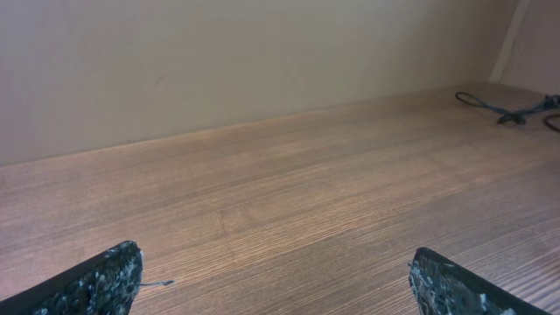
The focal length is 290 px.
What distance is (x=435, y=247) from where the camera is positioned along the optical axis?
328mm

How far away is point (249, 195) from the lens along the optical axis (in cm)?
41.8

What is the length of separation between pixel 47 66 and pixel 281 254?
1.609 ft

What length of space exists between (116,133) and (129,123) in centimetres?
3.1

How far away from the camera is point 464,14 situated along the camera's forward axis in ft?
2.493

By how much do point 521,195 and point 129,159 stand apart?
635 millimetres

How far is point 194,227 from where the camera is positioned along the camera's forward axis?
363 mm

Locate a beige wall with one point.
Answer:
[220, 62]

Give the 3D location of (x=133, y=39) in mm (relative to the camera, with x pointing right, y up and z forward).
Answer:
(-261, 210, 498)

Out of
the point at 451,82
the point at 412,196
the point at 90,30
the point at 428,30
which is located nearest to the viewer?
the point at 412,196

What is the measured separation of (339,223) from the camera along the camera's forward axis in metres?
0.363

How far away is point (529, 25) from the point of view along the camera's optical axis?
79.4cm

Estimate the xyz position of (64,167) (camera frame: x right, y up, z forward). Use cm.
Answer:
(-38.0, -1.6, 49.3)

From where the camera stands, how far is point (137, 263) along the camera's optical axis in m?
0.094

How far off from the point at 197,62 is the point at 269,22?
0.167 metres

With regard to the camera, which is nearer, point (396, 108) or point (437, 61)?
point (396, 108)

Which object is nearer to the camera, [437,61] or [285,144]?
[285,144]

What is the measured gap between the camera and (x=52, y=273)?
30.5 cm
